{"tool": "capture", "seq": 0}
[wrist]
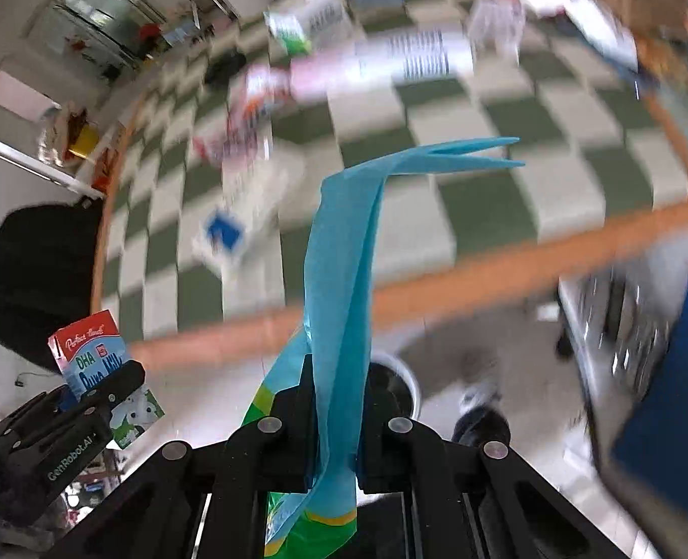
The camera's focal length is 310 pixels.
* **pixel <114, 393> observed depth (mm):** 153
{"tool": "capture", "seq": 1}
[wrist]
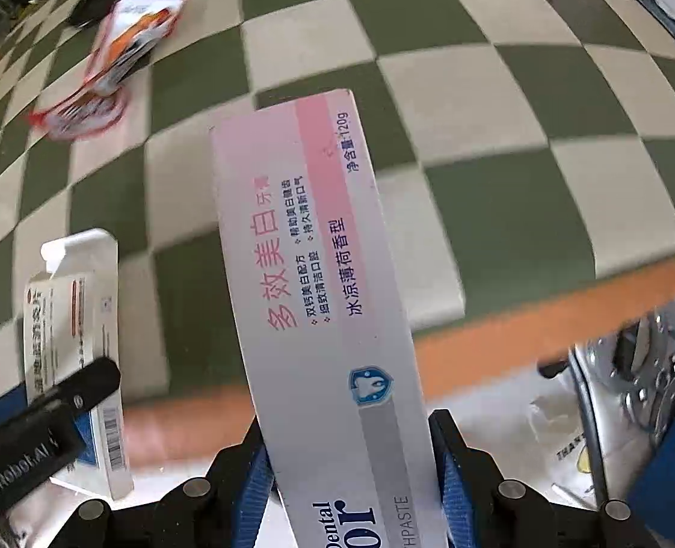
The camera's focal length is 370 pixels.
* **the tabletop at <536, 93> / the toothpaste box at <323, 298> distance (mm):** 158
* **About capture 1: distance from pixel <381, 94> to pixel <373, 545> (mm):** 185
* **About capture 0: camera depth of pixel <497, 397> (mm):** 785
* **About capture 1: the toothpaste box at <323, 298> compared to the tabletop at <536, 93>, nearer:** toothpaste box
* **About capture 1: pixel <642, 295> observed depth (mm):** 138
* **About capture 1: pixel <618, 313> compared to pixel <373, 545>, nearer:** pixel <373, 545>
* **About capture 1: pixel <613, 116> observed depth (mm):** 149
